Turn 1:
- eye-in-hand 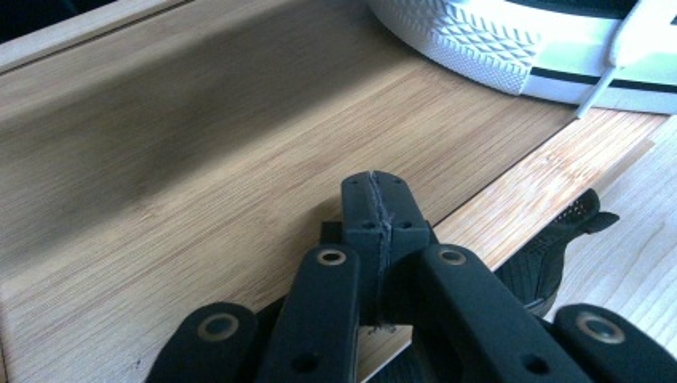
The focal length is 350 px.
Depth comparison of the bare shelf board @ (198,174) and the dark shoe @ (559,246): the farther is the dark shoe.
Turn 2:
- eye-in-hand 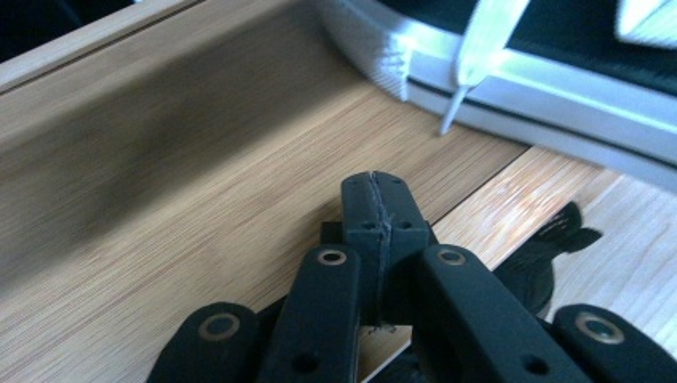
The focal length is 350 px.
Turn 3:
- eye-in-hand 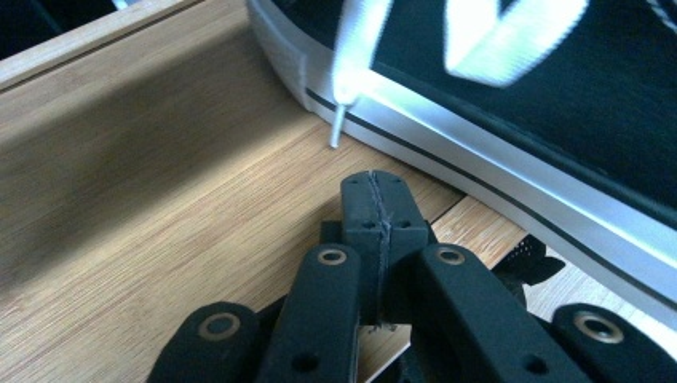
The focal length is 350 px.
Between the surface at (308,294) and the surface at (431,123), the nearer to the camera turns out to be the surface at (308,294).
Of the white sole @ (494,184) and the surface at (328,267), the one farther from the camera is the white sole @ (494,184).
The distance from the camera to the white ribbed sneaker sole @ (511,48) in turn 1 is 0.125 m.
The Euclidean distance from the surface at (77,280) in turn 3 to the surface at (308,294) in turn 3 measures 0.095 m.
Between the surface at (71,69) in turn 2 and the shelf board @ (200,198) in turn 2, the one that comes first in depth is the shelf board @ (200,198) in turn 2.
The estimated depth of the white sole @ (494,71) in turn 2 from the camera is 0.108 m.
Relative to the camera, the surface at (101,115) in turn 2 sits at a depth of 0.156 m.
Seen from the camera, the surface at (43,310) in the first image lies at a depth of 0.104 m.
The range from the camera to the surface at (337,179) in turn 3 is 0.123 m.
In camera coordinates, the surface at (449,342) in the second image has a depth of 0.065 m.
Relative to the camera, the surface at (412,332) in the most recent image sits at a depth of 0.078 m.
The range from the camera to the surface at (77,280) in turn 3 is 0.112 m.
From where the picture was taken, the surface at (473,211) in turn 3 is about 0.107 m away.
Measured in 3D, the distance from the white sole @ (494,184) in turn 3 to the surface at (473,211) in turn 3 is 0.011 m.
